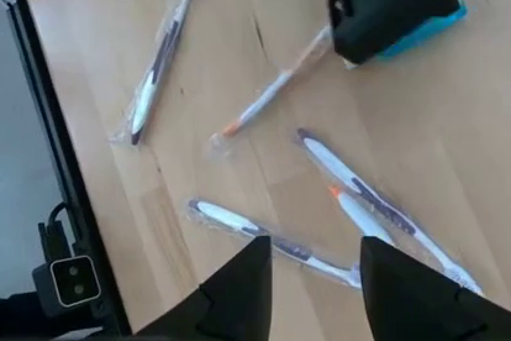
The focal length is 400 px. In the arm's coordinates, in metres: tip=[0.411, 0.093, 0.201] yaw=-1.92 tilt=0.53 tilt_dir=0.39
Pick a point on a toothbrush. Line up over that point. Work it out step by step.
Toothbrush: at (325, 157)
Going straight down, the gripper lands at: (398, 217)
Error right in the picture: about -0.056 m
Error up in the picture: about 0.047 m
Picture right, in the arm's axes = (cos(yaw), sin(yaw)) = (cos(-1.92), sin(-1.92)) = (-0.342, -0.940)
Picture up, in the arm's axes = (-sin(yaw), cos(yaw)) = (0.940, -0.342)
Move = error right * picture right + error up * picture up = -0.056 * (-0.342, -0.940) + 0.047 * (0.940, -0.342) = (0.063, 0.037) m
New position = tip + move = (0.411, 0.093) + (0.063, 0.037) = (0.474, 0.130) m
Length of the move = sqrt(0.063^2 + 0.037^2) = 0.073 m
Already lined up (within 0.02 m)? 0.073 >= 0.02, so no
